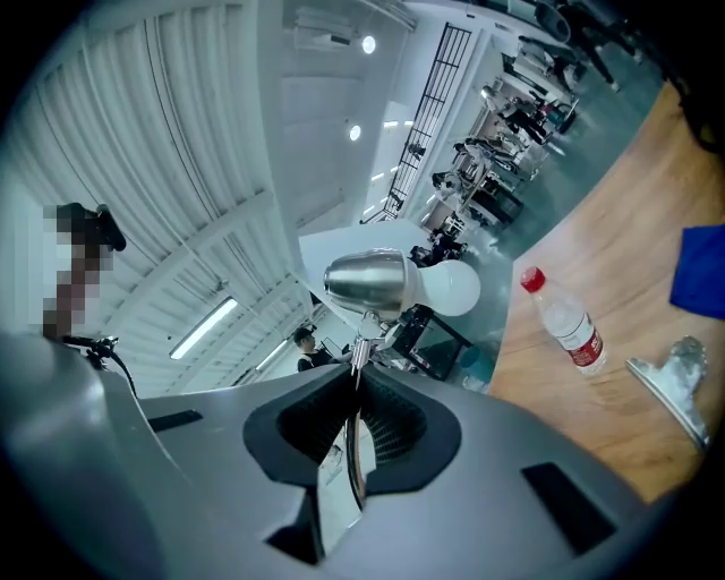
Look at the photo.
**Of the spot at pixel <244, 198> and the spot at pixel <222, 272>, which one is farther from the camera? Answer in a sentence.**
In this photo, of the spot at pixel <222, 272> and the spot at pixel <244, 198>, the more distant one is the spot at pixel <222, 272>.

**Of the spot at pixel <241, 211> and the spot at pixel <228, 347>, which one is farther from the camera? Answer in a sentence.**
In this photo, of the spot at pixel <228, 347> and the spot at pixel <241, 211>, the more distant one is the spot at pixel <228, 347>.

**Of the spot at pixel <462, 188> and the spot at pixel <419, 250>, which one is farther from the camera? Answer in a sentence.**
In this photo, of the spot at pixel <419, 250> and the spot at pixel <462, 188>, the more distant one is the spot at pixel <419, 250>.

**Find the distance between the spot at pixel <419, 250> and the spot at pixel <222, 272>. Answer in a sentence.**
From the spot at pixel <419, 250> to the spot at pixel <222, 272> it is 435 cm.

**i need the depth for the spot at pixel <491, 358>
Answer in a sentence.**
The distance between the lens and the spot at pixel <491, 358> is 111 cm.

